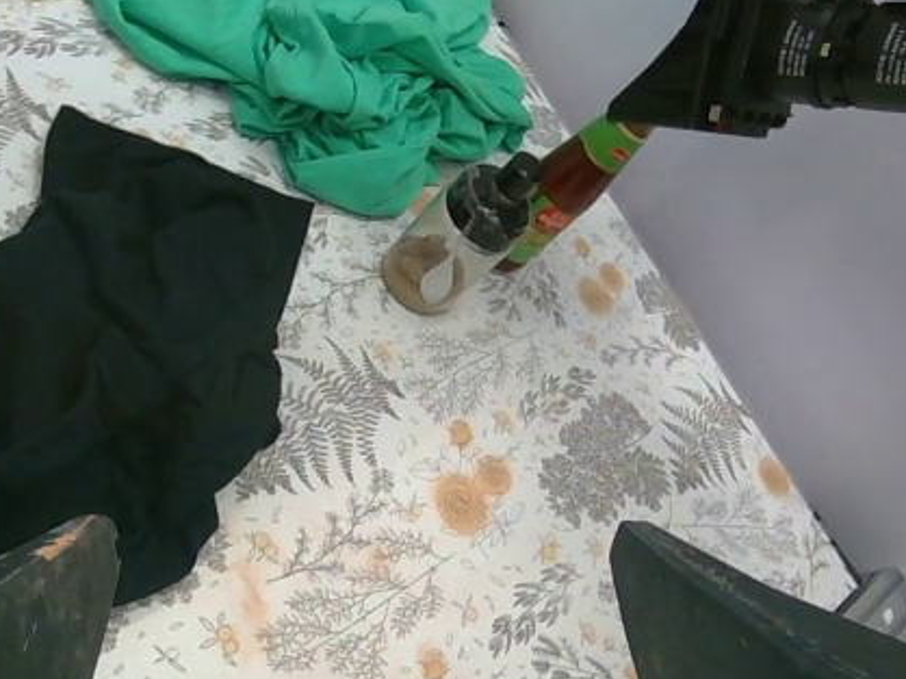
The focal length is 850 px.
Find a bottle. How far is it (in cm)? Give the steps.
Position in the image: (471, 220)
Edges: (397, 300), (537, 160)
Span in the image = sqrt((537 - 397)**2 + (300 - 160)**2) = 198 px
Physical span ~ 14.4 cm
Depth = focal length * physical span / span in the image = 850 * 14.4 / 198 = 61.8 cm
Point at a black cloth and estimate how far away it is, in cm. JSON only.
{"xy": [76, 369], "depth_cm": 42.0}
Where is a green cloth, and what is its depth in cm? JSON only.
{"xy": [341, 35], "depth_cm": 63.4}
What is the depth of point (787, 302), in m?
0.799
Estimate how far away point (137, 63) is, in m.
0.617
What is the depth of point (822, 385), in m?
0.798
